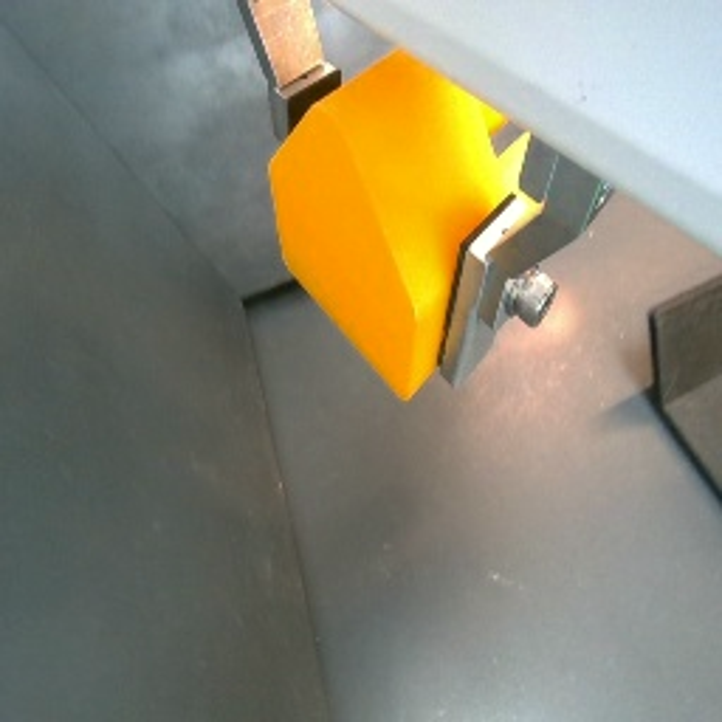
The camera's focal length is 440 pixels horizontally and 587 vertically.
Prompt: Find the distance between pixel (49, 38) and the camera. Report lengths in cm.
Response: It's 25.2 cm away.

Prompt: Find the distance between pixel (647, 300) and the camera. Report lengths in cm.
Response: It's 27.9 cm away.

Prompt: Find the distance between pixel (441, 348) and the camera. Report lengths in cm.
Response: It's 13.6 cm away.

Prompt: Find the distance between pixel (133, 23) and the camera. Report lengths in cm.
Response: It's 25.9 cm away.

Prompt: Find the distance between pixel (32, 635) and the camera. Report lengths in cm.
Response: It's 12.3 cm away.

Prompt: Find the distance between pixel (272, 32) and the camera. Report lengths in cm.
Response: It's 13.7 cm away.

